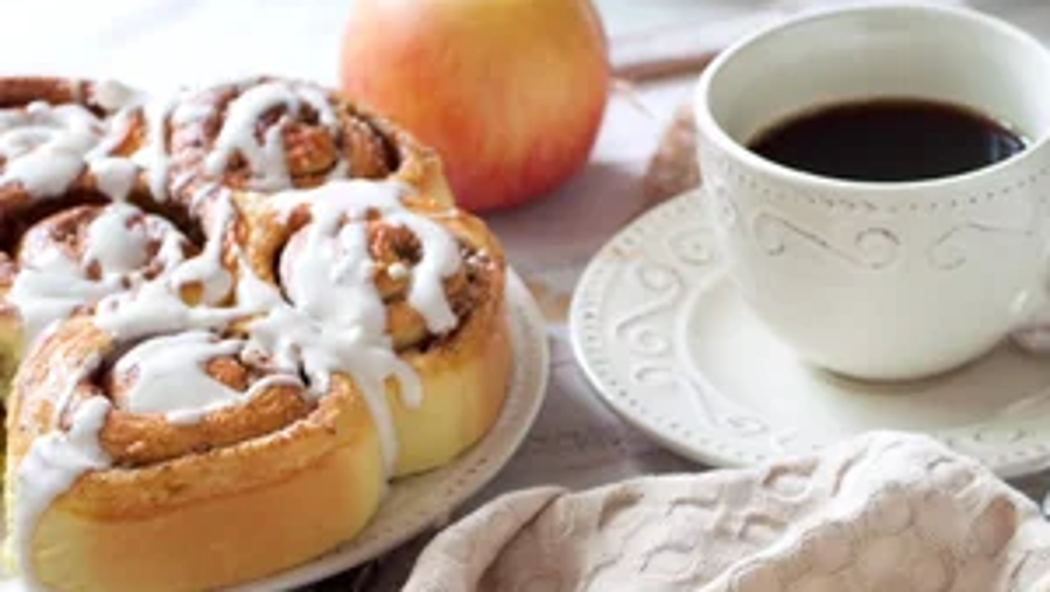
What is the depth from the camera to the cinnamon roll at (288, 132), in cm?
104.8
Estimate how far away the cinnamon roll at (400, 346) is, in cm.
96.7
